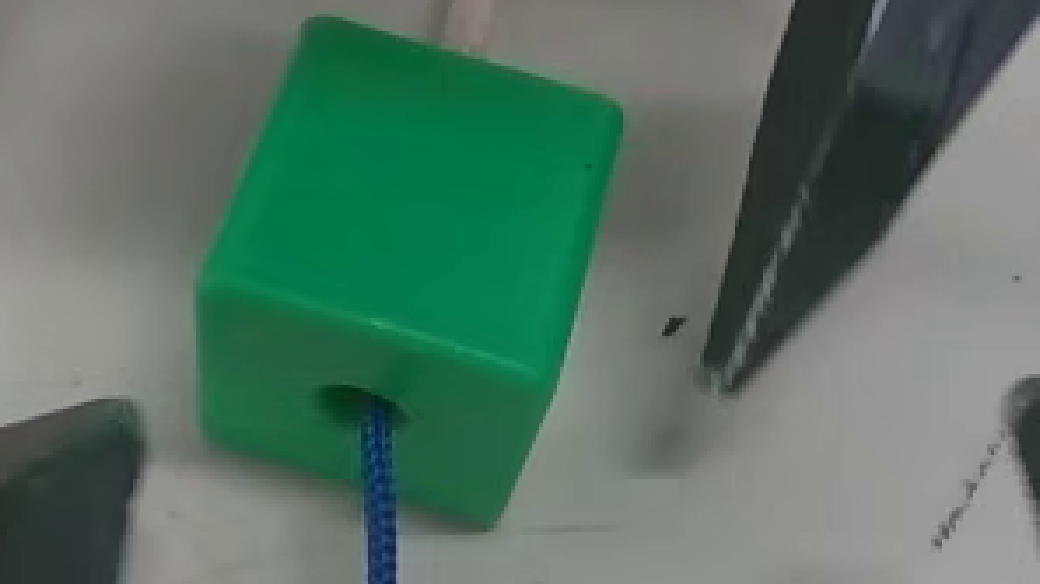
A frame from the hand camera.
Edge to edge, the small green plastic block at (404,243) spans 2.8 centimeters.
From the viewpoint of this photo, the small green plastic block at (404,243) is 10.8 centimeters away.
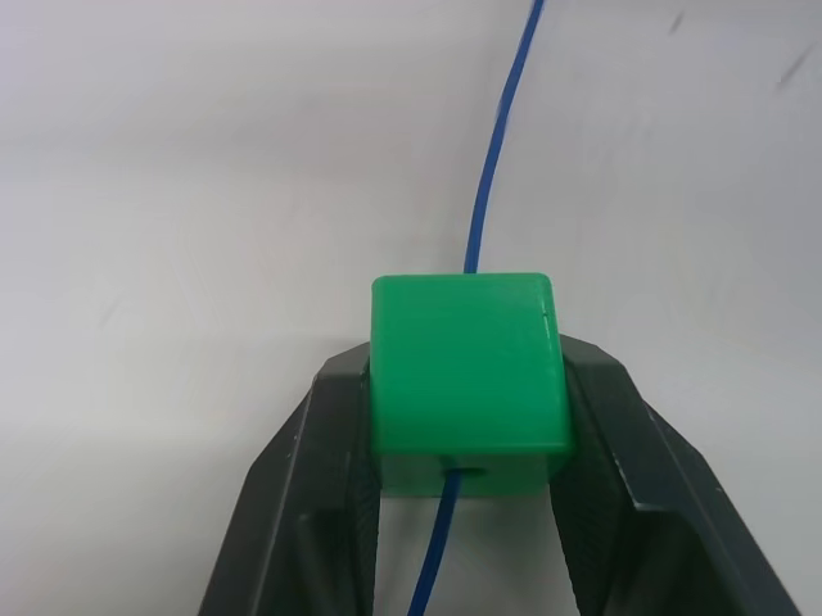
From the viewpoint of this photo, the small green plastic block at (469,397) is 7.1 centimeters away.
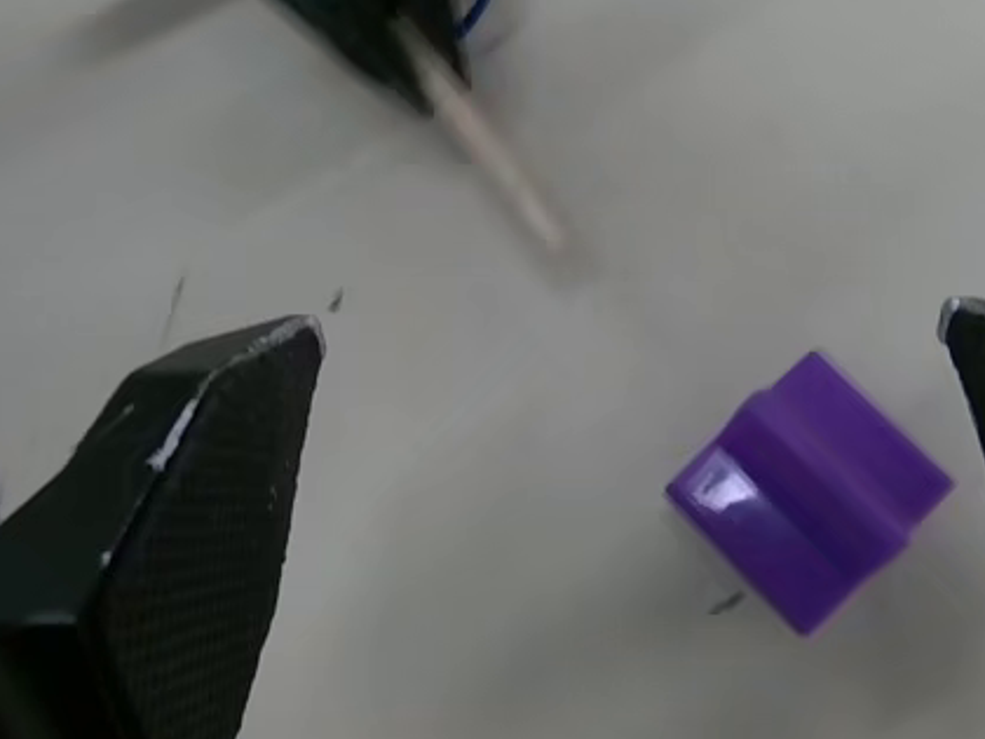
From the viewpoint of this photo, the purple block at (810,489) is 12.3 centimeters away.
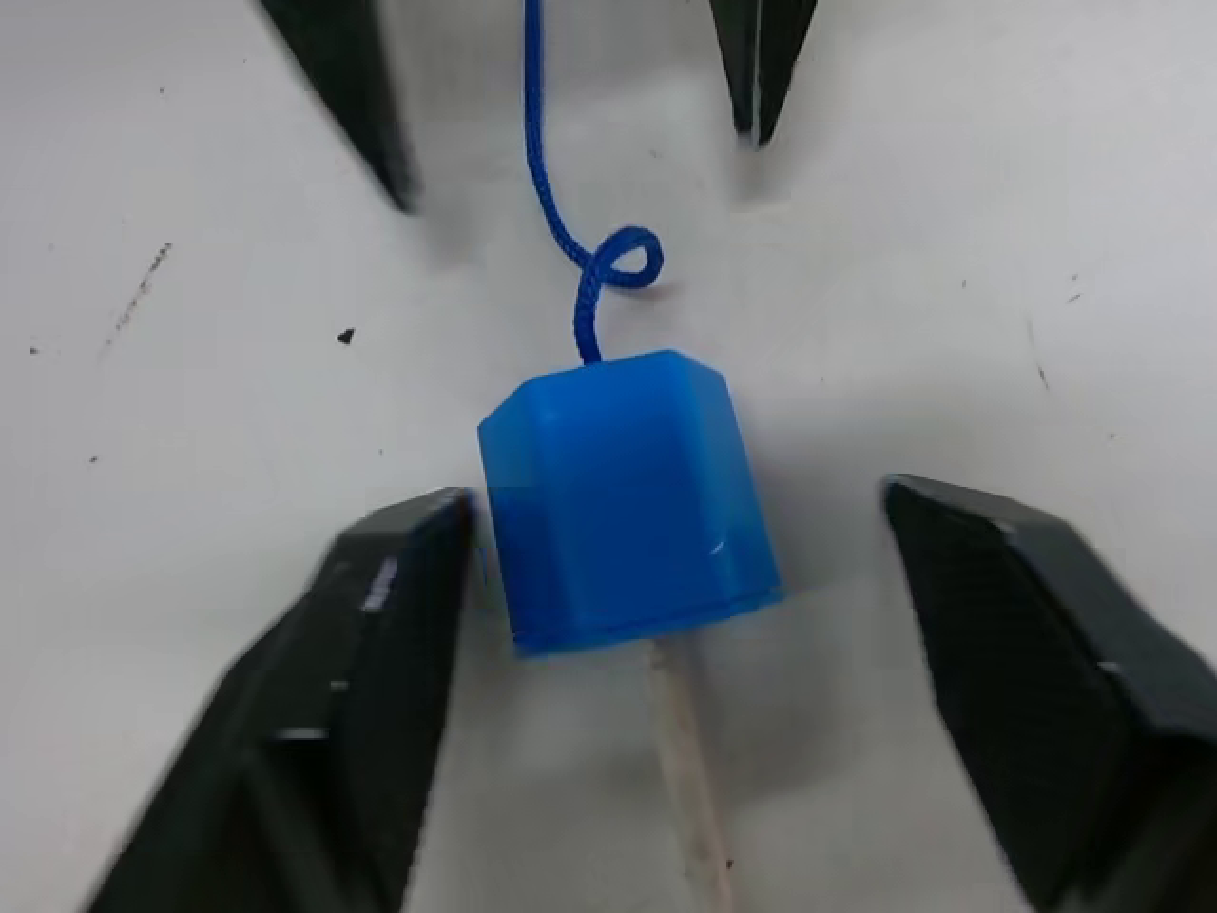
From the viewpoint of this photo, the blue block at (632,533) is 7.9 centimeters away.
